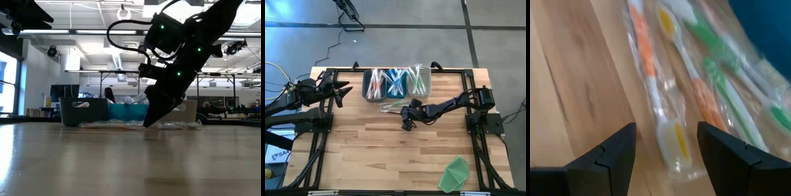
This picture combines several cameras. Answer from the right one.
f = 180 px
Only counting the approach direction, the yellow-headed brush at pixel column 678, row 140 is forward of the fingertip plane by 0.5 cm.
